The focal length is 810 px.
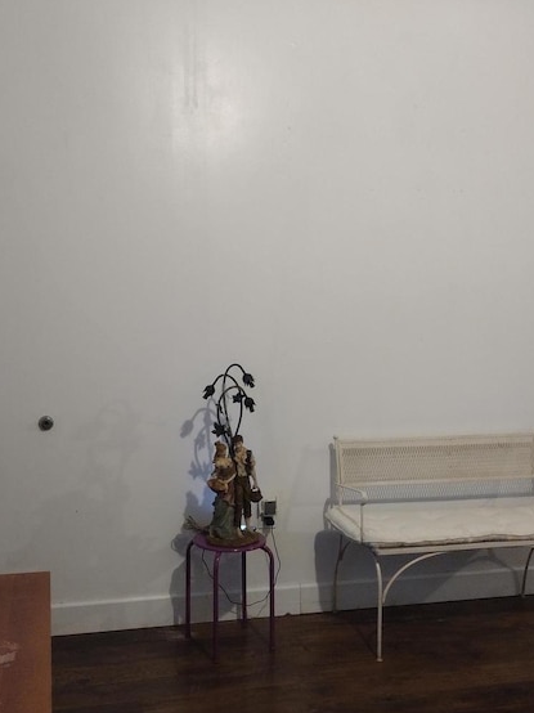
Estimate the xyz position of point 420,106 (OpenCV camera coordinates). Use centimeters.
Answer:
(64, -104, 350)

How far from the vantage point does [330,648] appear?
123 inches

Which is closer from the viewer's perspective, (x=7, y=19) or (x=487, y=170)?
(x=7, y=19)

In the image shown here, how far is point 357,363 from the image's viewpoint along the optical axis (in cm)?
349

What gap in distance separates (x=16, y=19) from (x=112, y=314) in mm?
1123

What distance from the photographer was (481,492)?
367 centimetres

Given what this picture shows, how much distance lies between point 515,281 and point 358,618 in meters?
1.65

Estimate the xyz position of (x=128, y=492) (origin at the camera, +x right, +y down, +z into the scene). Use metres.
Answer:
(-0.57, 0.56, 3.25)

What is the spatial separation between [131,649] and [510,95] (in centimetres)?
281

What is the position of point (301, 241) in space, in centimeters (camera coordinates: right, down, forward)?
(14, -47, 339)

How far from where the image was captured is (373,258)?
11.4 feet

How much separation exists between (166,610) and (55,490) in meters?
0.69

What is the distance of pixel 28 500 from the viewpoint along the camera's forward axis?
10.3 ft

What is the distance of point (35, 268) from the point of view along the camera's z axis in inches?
123

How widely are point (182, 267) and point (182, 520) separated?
104 cm

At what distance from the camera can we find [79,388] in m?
3.18

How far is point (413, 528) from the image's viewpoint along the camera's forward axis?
3186 millimetres

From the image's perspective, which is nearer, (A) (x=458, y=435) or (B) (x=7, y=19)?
(B) (x=7, y=19)

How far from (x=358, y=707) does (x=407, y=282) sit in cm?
176

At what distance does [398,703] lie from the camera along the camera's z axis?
2.70 metres
